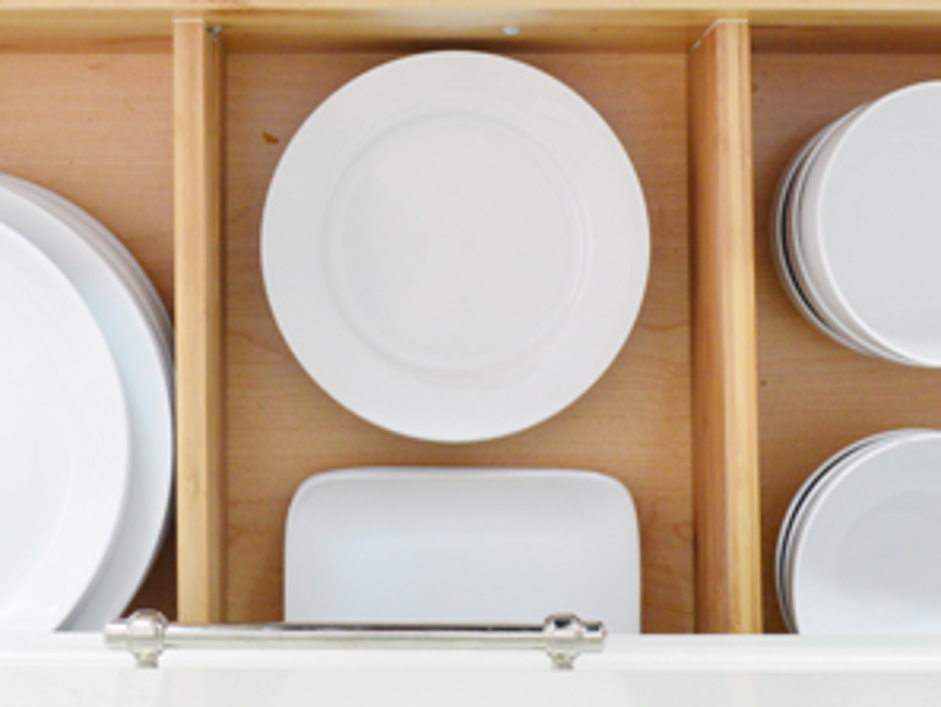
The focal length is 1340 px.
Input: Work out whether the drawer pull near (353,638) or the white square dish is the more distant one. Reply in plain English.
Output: I think the white square dish.
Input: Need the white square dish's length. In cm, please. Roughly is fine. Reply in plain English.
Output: 18cm or so.
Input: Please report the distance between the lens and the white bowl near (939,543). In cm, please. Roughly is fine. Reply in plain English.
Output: The white bowl near (939,543) sits about 70cm away.
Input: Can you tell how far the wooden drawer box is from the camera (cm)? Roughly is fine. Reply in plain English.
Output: The wooden drawer box sits about 72cm away.
